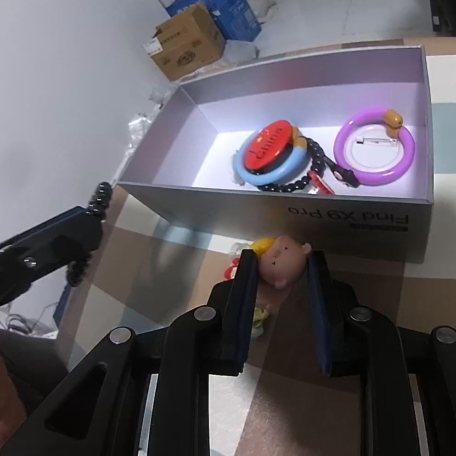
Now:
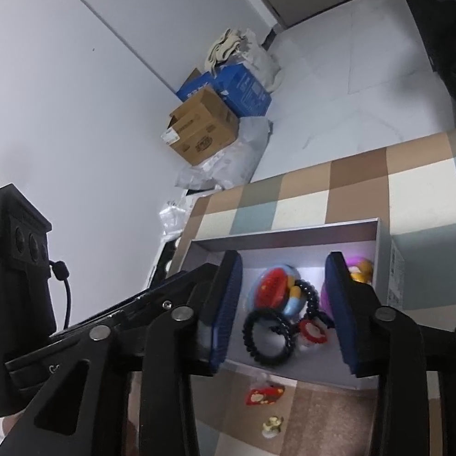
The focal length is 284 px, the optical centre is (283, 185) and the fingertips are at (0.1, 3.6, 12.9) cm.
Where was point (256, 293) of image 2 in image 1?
[250, 147]
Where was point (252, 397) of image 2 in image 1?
[231, 273]
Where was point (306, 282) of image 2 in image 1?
[311, 139]
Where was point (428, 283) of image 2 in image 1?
[451, 150]
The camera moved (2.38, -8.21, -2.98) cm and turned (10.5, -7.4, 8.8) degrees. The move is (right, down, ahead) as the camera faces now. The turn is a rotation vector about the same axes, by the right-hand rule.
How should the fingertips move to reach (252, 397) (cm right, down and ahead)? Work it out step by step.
Match in image 1: (231, 273)
Lens distortion: too large to triangulate
Estimated depth ≈ 16.7 cm
Right of the camera ≈ -2.3 cm
Down from the camera ≈ 15.8 cm
From the fingertips = (right, down, depth) − fingertips = (-2.3, 15.8, 16.7) − (0.1, 3.6, 12.9) = (-2.4, 12.2, 3.8) cm
Between the fingers? no
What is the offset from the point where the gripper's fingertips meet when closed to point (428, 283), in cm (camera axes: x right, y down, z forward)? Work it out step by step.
Match in image 1: (451, 150)
Lens distortion: too large to triangulate
Estimated depth ≈ 17.2 cm
Right of the camera ≈ 10.2 cm
Down from the camera ≈ 6.8 cm
From the fingertips = (right, down, depth) − fingertips = (10.2, 6.8, 17.2) − (0.1, 3.6, 12.9) = (10.1, 3.2, 4.3) cm
Between the fingers? no
